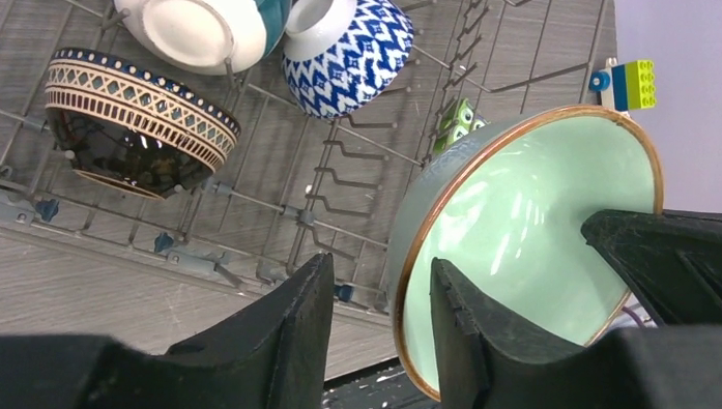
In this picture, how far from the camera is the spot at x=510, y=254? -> 7.8 in
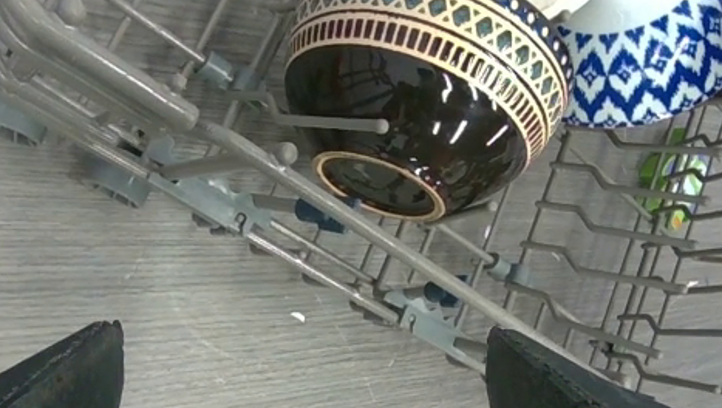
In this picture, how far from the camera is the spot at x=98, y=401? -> 4.9 in
